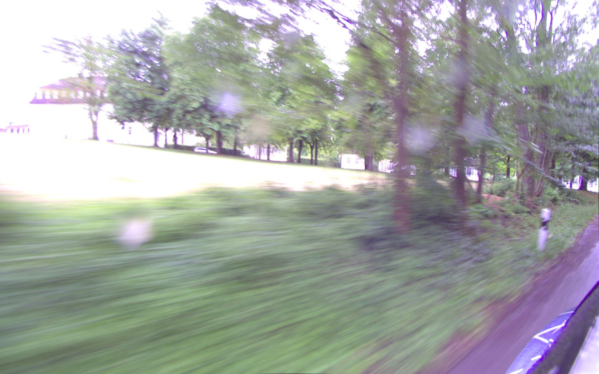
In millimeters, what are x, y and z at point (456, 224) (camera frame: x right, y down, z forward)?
(3941, 979, 7579)

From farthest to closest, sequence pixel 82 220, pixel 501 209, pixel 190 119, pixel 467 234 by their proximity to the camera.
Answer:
pixel 190 119, pixel 501 209, pixel 467 234, pixel 82 220

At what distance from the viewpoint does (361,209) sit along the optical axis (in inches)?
273

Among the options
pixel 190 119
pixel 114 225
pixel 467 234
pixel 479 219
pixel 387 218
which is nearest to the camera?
pixel 114 225

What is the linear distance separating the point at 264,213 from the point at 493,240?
6034 millimetres

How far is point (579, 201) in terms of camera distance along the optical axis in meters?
24.2

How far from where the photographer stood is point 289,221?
567 centimetres

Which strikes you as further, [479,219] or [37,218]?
[479,219]

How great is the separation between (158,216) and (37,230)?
4.62ft

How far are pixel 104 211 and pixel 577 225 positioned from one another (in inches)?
600

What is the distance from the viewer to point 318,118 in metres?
11.6

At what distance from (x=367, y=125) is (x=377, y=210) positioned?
4.27m

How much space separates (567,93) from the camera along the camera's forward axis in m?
13.4

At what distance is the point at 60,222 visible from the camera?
415 cm

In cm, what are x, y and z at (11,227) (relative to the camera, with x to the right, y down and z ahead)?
(-339, 50, 369)

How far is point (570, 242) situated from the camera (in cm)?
805

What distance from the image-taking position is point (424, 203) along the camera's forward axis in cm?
813

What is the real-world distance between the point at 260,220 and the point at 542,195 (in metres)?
19.8

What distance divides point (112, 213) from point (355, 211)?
15.8 feet

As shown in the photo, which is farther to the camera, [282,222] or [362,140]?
[362,140]

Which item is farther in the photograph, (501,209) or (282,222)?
(501,209)

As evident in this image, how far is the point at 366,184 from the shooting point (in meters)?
9.41

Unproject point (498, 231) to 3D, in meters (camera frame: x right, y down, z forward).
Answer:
(5.11, 1.16, 7.80)
